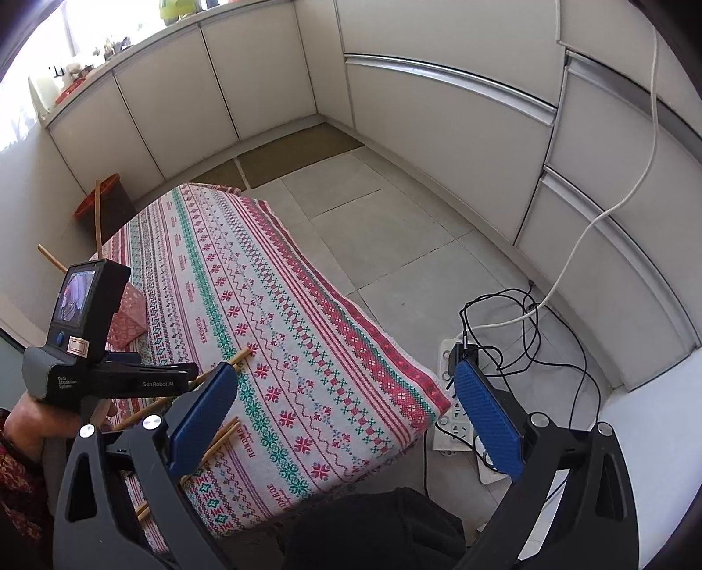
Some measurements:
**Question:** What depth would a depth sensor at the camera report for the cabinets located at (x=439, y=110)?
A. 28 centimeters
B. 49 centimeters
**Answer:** B

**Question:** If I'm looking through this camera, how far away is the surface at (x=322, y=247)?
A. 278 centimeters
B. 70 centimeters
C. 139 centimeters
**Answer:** B

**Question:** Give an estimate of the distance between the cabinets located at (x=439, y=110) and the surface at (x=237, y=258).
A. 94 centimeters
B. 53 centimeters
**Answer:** B

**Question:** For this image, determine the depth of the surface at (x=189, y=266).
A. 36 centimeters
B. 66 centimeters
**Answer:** A

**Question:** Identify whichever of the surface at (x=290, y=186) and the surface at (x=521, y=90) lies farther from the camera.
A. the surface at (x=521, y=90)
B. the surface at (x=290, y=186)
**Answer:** B

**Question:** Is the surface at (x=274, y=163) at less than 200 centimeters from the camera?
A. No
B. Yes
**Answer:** B

